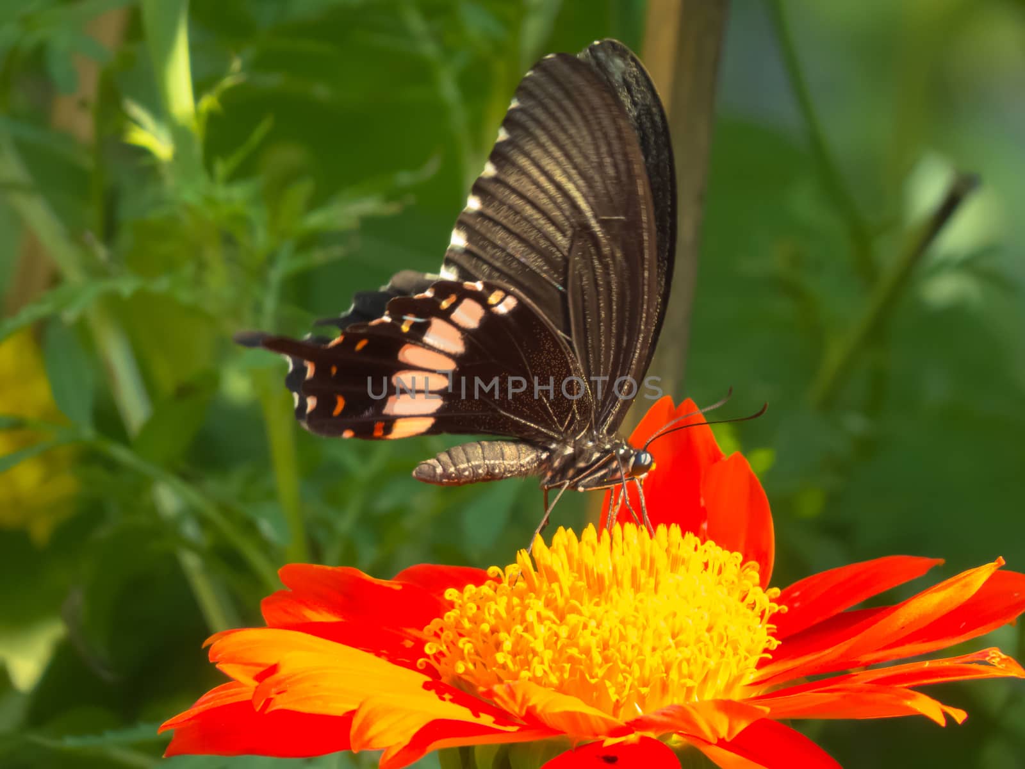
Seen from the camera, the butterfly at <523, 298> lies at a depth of 19.5 cm.
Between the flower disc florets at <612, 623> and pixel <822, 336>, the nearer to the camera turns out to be the flower disc florets at <612, 623>.
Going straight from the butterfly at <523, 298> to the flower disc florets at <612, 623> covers 4.2 cm.
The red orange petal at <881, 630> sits 16.4 cm from the camera.
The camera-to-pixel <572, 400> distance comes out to 20.6 cm.
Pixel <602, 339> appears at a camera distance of 20.1 cm.
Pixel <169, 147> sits 20.4 cm from the camera.
